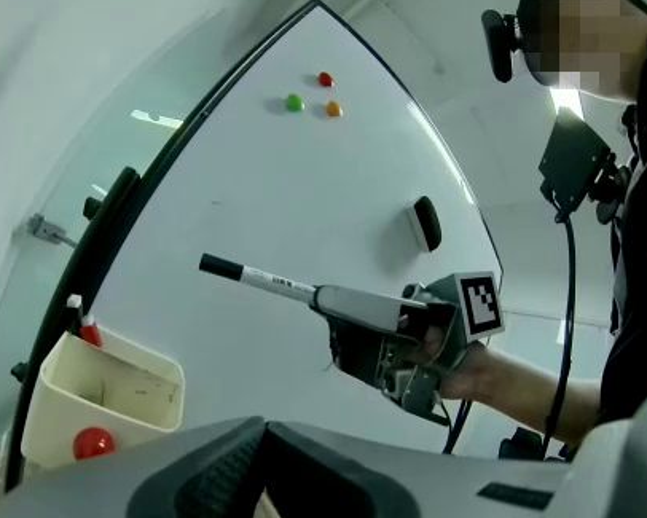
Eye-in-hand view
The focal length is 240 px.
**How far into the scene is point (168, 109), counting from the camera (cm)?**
It's 103.6 centimeters away.

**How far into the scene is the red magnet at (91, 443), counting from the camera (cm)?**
It's 8.2 centimeters away.

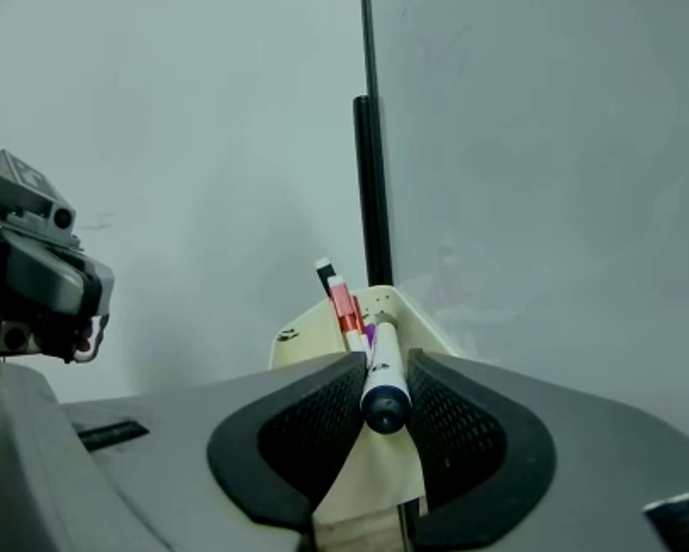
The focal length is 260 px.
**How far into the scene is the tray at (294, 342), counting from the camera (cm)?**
It's 21.8 centimeters away.

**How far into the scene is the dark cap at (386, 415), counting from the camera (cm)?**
It's 9.6 centimeters away.

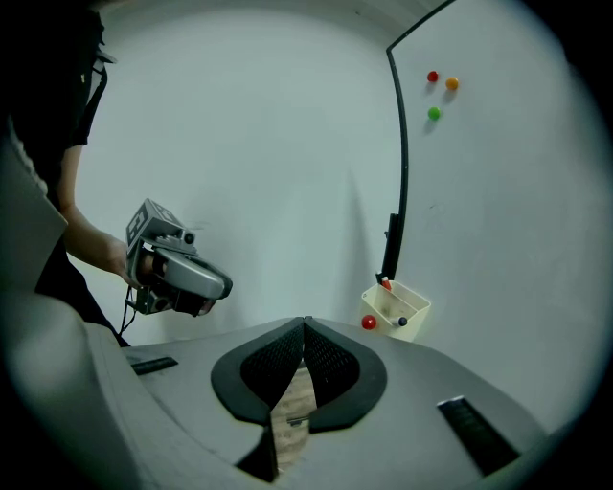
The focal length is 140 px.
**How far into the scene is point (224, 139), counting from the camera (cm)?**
It's 52.6 centimeters away.

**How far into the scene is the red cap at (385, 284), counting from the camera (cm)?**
It's 30.3 centimeters away.

